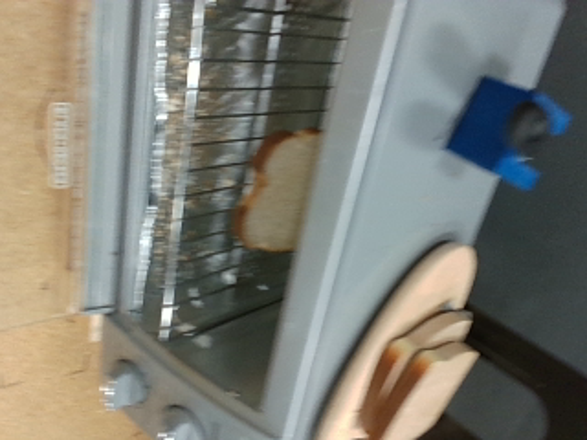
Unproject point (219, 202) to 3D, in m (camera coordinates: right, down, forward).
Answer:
(-0.072, -0.013, 0.487)

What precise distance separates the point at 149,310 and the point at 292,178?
162 millimetres

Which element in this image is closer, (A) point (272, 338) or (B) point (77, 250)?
(B) point (77, 250)

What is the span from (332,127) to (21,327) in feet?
1.175

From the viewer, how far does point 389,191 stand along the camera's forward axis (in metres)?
0.324

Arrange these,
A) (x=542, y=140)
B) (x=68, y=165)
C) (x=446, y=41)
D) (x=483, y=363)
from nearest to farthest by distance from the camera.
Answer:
1. (x=542, y=140)
2. (x=446, y=41)
3. (x=68, y=165)
4. (x=483, y=363)

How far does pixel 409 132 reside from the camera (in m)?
0.310

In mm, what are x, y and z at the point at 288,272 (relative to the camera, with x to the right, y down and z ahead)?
(-13, 53, 547)

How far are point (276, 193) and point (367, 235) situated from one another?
0.348 feet

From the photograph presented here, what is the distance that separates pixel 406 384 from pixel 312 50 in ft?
0.917

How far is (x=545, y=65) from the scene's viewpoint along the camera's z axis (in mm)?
543

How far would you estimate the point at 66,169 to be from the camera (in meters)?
0.381

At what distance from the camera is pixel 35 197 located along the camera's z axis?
443mm

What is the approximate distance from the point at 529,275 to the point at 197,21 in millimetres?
410

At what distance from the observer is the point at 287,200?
1.394 ft

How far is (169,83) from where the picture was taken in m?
0.396

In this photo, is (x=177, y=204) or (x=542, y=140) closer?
(x=542, y=140)

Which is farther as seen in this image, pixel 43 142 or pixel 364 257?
pixel 43 142

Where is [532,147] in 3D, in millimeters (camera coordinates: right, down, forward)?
(107, -33, 263)

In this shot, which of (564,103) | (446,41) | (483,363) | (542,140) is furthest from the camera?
(483,363)

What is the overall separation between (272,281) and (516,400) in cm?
30.0

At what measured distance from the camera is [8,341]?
0.492m

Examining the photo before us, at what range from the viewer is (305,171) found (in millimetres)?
423
